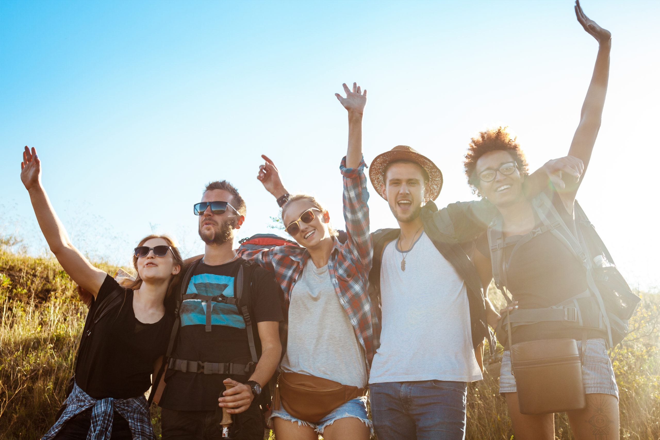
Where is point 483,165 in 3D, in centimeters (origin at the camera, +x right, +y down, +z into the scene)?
(122, -43, 325)

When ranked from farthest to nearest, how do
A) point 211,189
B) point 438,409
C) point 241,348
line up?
point 211,189
point 241,348
point 438,409

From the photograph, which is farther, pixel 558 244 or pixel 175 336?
pixel 175 336

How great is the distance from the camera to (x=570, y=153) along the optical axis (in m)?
2.98

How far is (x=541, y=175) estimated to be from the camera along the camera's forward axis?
294 centimetres

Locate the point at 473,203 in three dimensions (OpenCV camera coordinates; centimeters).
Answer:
(120, -14, 340)

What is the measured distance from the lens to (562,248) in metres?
2.64

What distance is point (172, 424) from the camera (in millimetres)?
3000

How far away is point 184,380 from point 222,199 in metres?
1.57

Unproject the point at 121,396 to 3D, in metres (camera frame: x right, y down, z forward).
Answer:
(-1.65, 1.39, 3.22)

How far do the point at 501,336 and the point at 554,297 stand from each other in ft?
1.59

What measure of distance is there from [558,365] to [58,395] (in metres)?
5.91

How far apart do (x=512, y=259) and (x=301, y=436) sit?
1.97 meters

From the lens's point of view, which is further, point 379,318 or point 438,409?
point 379,318

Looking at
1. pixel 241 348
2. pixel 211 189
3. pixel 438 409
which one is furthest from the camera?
pixel 211 189

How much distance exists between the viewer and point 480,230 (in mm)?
3311

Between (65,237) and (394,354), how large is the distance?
112 inches

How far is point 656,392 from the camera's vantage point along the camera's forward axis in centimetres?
429

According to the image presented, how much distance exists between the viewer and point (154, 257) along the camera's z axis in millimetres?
3582

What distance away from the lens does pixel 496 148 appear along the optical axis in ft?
10.8

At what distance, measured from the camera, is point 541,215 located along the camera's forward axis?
9.14 feet

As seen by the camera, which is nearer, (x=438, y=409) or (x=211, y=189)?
(x=438, y=409)

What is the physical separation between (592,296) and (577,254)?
0.27 m
